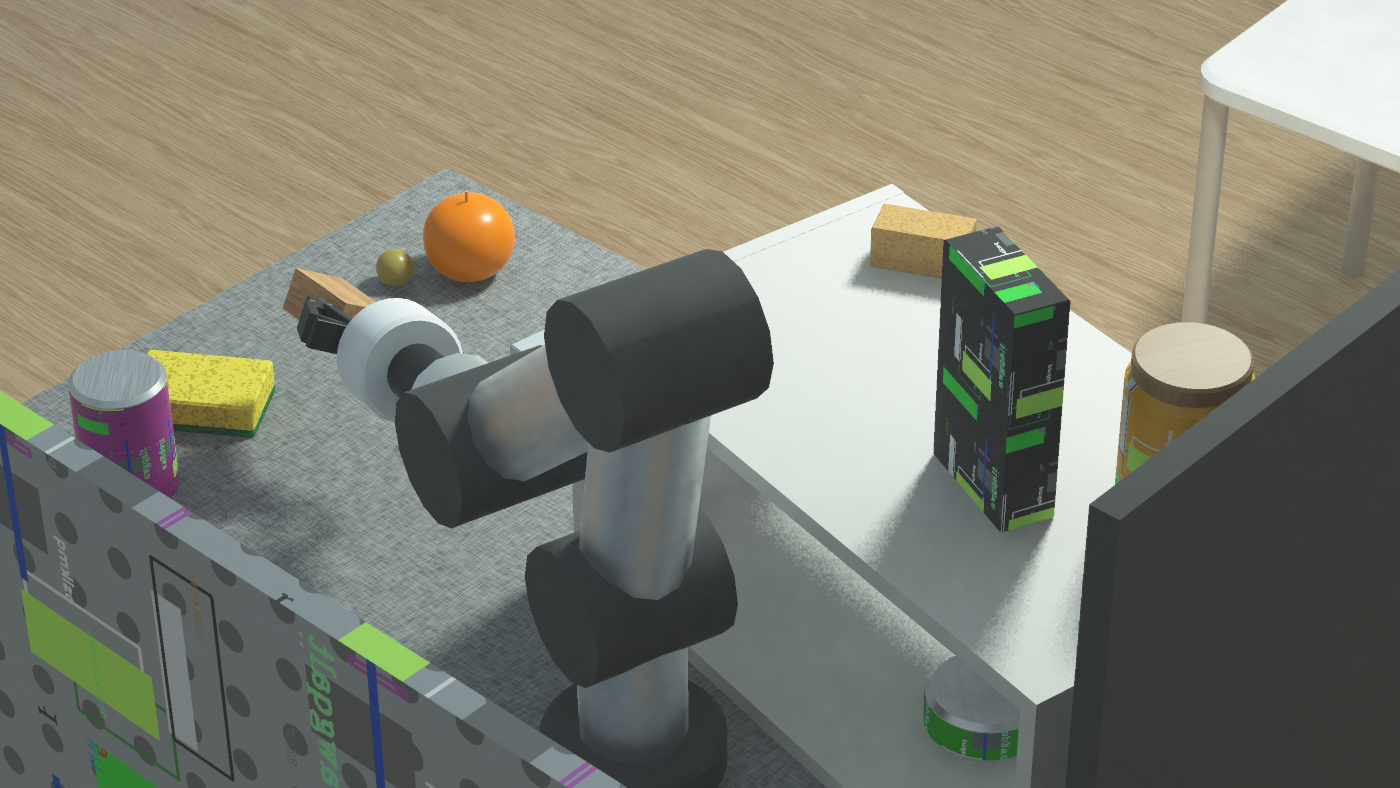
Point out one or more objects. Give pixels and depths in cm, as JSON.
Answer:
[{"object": "box", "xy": [914, 238], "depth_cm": 240.4}]

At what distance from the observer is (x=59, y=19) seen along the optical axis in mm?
4610

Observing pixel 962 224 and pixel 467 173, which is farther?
pixel 467 173

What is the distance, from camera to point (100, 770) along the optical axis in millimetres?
2020

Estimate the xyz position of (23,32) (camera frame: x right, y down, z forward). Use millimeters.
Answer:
(-930, -497, 4581)

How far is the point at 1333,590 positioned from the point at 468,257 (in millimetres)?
988

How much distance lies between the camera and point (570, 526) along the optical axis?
2.54 metres

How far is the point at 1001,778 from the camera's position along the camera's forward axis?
7.526 feet

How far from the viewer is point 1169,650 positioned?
6.084 feet

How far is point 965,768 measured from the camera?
2.30 m

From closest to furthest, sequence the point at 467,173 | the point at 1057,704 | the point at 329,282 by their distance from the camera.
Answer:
the point at 1057,704 → the point at 329,282 → the point at 467,173

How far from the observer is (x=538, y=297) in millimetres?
2793

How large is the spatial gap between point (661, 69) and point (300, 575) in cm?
209.5

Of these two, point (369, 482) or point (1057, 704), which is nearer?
point (1057, 704)

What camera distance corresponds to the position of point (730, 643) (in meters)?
2.41

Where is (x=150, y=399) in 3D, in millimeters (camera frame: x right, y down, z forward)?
(-412, 4, 2500)

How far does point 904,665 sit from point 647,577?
11.53 inches

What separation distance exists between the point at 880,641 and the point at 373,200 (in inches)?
76.81
